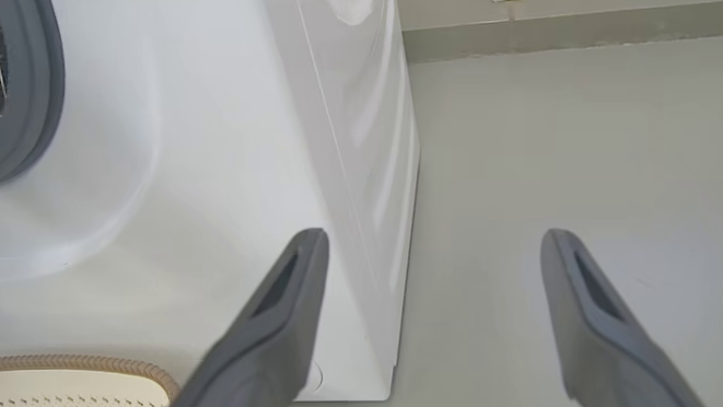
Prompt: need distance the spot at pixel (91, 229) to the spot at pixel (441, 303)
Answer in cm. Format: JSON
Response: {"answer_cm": 35.6}

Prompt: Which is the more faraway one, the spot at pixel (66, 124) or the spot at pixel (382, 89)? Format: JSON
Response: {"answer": "spot at pixel (382, 89)"}

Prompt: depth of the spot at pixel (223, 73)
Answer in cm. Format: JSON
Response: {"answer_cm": 29.9}

